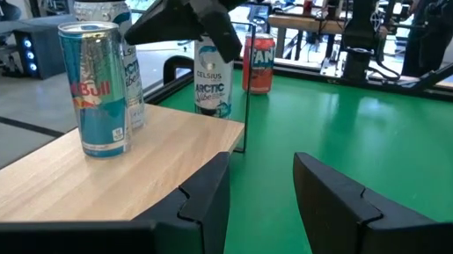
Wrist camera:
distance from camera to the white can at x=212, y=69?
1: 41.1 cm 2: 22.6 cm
1
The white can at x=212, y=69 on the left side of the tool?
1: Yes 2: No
1
